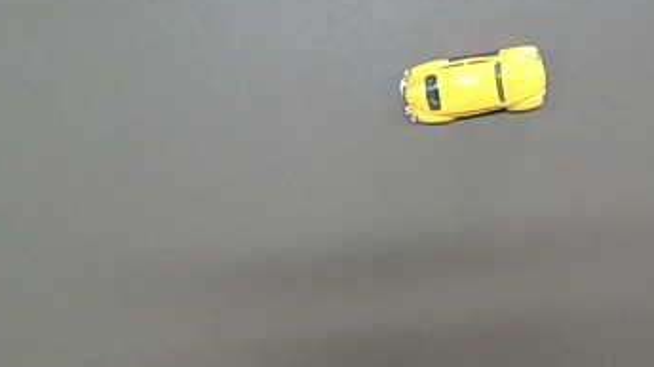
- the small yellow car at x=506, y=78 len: 0.11 meters
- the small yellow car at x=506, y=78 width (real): 0.05 meters
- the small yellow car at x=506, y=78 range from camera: 0.55 meters
